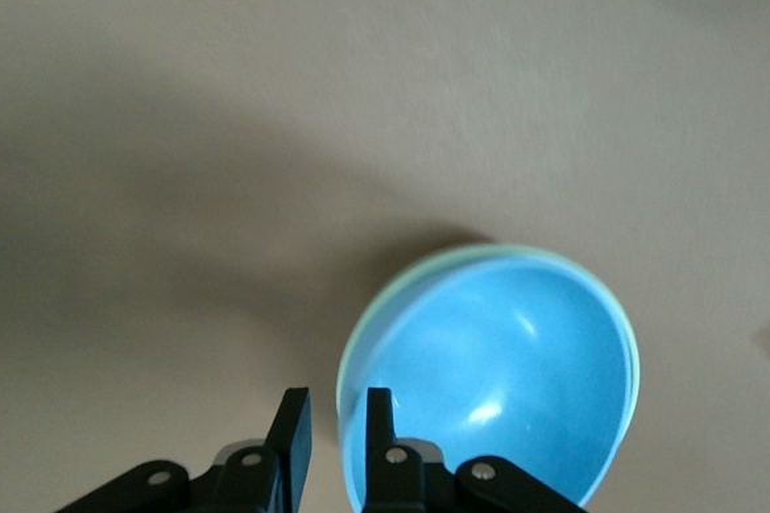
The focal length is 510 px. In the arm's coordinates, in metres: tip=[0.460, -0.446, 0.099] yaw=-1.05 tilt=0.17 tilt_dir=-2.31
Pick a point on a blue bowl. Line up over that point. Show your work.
Blue bowl: at (503, 347)
Going straight down, the gripper lands at: (339, 293)
Offset right in the picture: about 0.080 m
Offset up in the picture: about -0.023 m
Picture right, in the arm's axes = (cos(yaw), sin(yaw)) = (cos(-1.05), sin(-1.05)) = (0.498, -0.867)
Picture up, in the arm's axes = (-sin(yaw), cos(yaw)) = (0.867, 0.498)
Move = offset right * picture right + offset up * picture up = 0.080 * (0.498, -0.867) + (-0.023) * (0.867, 0.498) = (0.020, -0.081) m
Goal = tip + move = (0.460, -0.446) + (0.020, -0.081) = (0.480, -0.527) m
Length of the move = sqrt(0.020^2 + (-0.081)^2) = 0.083 m
Lined up to begin with (within 0.02 m)? 0.083 >= 0.02, so no
